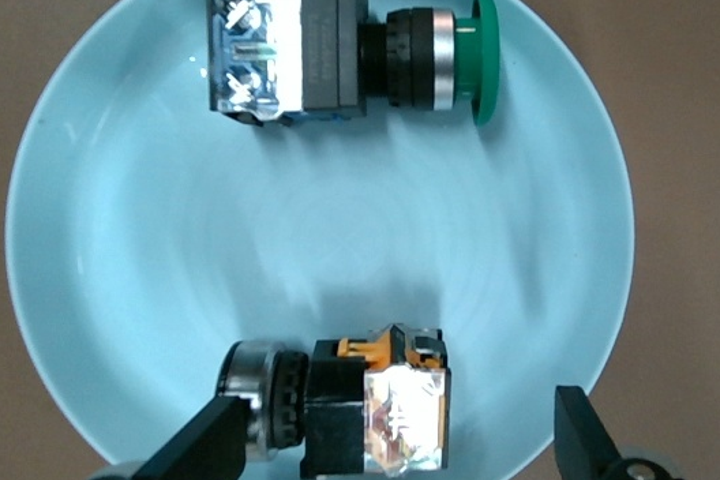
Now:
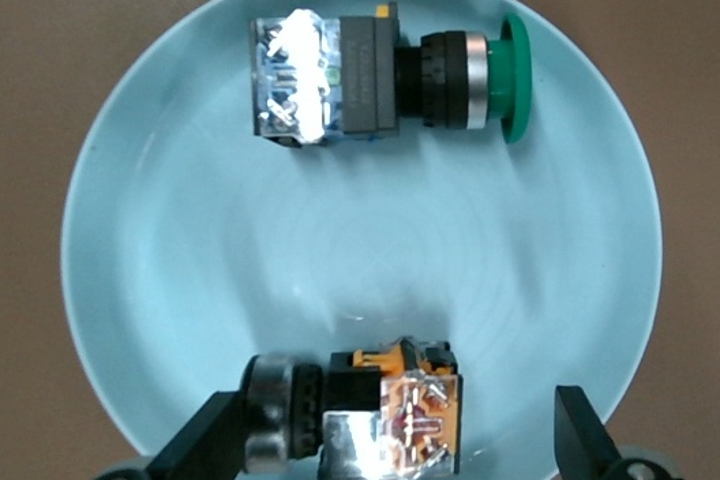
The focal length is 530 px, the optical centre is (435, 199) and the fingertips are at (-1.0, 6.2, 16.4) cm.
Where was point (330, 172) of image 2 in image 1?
[294, 152]
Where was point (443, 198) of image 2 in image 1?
[412, 181]
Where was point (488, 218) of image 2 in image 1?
[458, 203]
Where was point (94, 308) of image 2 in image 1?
[43, 293]
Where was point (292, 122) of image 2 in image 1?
[250, 97]
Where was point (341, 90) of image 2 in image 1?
[302, 65]
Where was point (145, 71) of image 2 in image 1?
[98, 42]
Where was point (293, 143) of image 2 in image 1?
[254, 121]
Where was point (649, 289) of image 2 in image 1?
[621, 278]
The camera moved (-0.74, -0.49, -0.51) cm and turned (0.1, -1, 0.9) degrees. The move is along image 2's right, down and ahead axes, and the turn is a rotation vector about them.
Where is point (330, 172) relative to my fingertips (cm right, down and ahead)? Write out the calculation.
Same point in image 1: (294, 152)
Lens distortion: small
With the camera's turn undone = (294, 152) rotated by (-0.1, 1, -0.9) degrees = (303, 155)
Parallax in x = 303 - 330 = -27 px
Pixels from centre = 303 - 435 = -132 px
Depth = (focal length * move right - pixels from centre * move ahead) / parallax = (530 * (-0.74) - (-132) * (-0.51)) / (-27) = (-392.2 - 67.32) / (-27) = -459.52 / (-27) = 17.0 cm
Right of the camera = (x - centre x) * depth / focal length = (330 - 435) * 17.0 / 530 = -3.4 cm
Down from the camera = (y - centre y) * depth / focal length = (172 - 199) * 17.0 / 530 = -0.9 cm
Offset = (right, down, depth) - fingertips = (-3.4, -0.9, 17.0) - (-1.0, 6.2, 16.4) = (-2.4, -7.1, 0.6) cm
Would closing now pinch that exact spot? no
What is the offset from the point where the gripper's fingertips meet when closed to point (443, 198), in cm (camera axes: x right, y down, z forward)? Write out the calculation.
Same point in image 1: (412, 181)
Lens distortion: small
With the camera's turn undone = (412, 181) rotated by (-0.1, 1, -0.9) degrees = (421, 182)
Parallax in x = 421 - 443 = -22 px
Pixels from centre = 421 - 435 = -14 px
Depth = (focal length * move right - pixels from centre * move ahead) / parallax = (530 * (-0.74) - (-14) * (-0.51)) / (-22) = (-392.2 - 7.14) / (-22) = -399.34 / (-22) = 18.2 cm
Right of the camera = (x - centre x) * depth / focal length = (443 - 435) * 18.2 / 530 = 0.3 cm
Down from the camera = (y - centre y) * depth / focal length = (198 - 199) * 18.2 / 530 = 0.0 cm
Offset = (right, down, depth) - fingertips = (0.3, 0.0, 18.2) - (-1.0, 6.2, 16.4) = (1.3, -6.2, 1.8) cm
Would closing now pinch that exact spot? no
